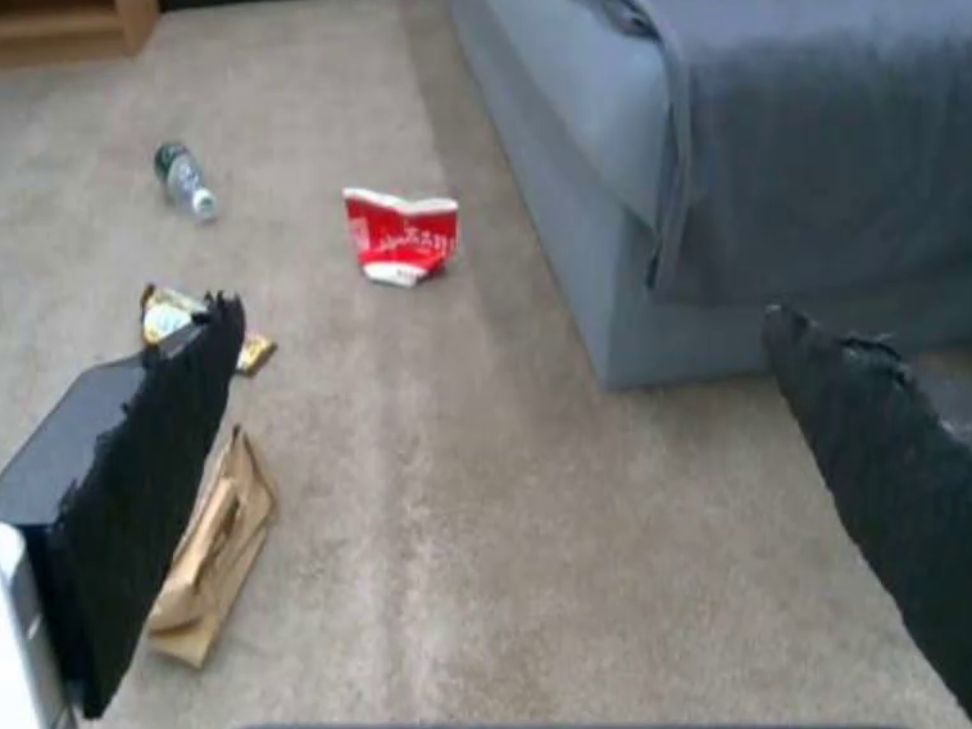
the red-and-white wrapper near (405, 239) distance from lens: 33.5 in
